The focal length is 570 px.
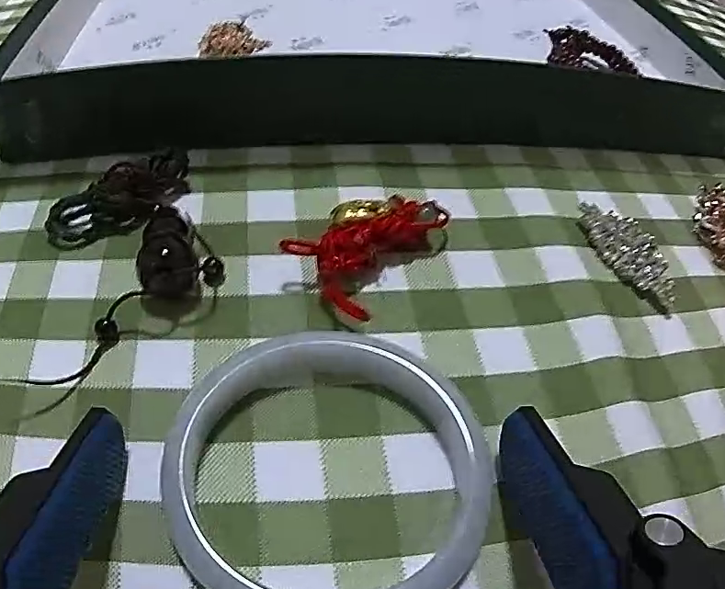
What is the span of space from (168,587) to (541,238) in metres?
0.145

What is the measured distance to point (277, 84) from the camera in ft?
0.566

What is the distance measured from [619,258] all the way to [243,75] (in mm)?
133

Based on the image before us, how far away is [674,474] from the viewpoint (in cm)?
12.3

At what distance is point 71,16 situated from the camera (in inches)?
9.31

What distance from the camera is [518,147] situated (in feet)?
0.684

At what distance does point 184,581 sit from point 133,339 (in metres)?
0.063

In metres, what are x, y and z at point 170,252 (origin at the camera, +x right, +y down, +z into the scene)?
(-0.050, -0.011, 0.141)

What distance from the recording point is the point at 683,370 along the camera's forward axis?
0.476 feet

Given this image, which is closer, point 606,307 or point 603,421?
point 603,421

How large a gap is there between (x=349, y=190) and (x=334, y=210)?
18 mm

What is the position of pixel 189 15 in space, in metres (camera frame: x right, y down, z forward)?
(-0.090, -0.149, 0.266)

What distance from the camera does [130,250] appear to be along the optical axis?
156mm

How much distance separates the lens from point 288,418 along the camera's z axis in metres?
0.127

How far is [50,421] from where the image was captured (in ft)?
0.385

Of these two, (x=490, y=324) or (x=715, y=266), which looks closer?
(x=490, y=324)

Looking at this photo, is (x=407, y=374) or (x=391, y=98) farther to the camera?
(x=391, y=98)

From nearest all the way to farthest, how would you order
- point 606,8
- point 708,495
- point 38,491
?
point 38,491 < point 708,495 < point 606,8

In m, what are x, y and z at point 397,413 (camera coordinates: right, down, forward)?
(0.008, 0.028, 0.131)

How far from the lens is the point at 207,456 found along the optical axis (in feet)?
0.388

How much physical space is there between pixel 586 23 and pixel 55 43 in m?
0.311

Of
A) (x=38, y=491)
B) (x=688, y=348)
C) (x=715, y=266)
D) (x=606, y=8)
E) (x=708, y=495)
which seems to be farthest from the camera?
(x=606, y=8)
